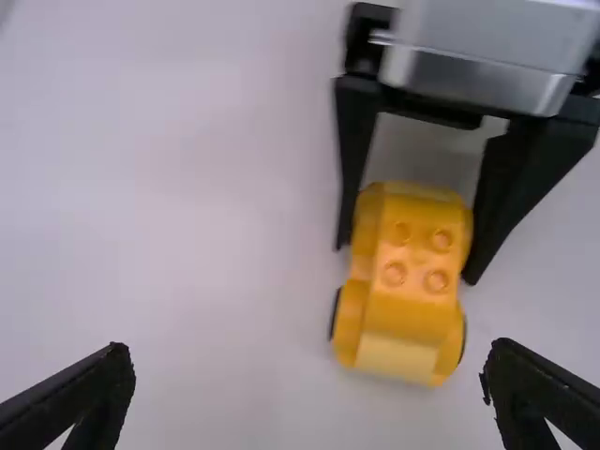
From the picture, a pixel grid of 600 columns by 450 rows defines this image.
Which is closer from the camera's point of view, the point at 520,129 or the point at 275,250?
the point at 520,129

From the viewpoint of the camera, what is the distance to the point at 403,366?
0.16 metres

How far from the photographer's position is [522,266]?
192 millimetres

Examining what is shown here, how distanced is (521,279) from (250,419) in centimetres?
16.0

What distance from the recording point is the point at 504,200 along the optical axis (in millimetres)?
152

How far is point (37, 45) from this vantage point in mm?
325

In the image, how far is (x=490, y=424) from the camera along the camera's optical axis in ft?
0.56

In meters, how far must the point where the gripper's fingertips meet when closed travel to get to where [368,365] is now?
0.07

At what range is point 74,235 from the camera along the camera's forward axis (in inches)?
9.81

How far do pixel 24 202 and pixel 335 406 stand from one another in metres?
0.26

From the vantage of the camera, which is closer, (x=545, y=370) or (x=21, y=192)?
(x=545, y=370)

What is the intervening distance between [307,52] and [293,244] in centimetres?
14.6

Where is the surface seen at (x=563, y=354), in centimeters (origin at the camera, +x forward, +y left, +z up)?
(17.6, -12.4, -6.1)

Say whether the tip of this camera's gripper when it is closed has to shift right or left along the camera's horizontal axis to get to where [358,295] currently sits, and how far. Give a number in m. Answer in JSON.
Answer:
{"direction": "right", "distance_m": 0.022}

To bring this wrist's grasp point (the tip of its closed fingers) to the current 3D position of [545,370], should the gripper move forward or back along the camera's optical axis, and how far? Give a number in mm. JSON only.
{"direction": "back", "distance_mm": 22}

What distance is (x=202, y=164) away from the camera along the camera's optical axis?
0.818 feet

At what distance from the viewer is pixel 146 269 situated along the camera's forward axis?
0.23 metres

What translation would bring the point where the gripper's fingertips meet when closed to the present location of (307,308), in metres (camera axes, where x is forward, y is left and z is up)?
(0.110, 0.001, -0.010)

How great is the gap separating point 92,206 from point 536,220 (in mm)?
282

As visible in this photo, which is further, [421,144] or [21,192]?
[21,192]

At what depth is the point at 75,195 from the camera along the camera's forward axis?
0.26 metres

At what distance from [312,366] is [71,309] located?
159mm

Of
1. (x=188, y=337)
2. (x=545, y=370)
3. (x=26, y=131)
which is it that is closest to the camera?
(x=545, y=370)

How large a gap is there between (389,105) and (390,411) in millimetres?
153

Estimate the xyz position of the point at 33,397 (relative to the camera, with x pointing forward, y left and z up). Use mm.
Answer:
(65, 49, -30)

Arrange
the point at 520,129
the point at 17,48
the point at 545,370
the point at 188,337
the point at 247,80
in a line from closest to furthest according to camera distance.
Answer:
the point at 545,370
the point at 520,129
the point at 188,337
the point at 247,80
the point at 17,48

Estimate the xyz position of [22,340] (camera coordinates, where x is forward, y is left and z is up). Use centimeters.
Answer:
(23.0, 18.1, -7.1)
